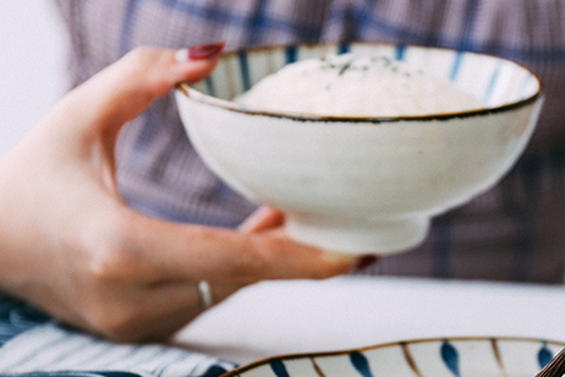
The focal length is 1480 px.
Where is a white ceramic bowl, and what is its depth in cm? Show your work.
Pixel: (362, 153)
Opposite edges: (196, 148), (526, 141)
Size in pixels = sqrt((526 - 196)**2 + (148 - 141)**2) = 330 px
Real size ~ 11.9 cm
Distance from the camera = focal length * real size / size in pixels = 1480 * 11.9 / 330 = 53.4 cm
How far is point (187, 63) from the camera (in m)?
0.580
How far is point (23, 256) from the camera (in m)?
0.593
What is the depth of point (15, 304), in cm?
61.5
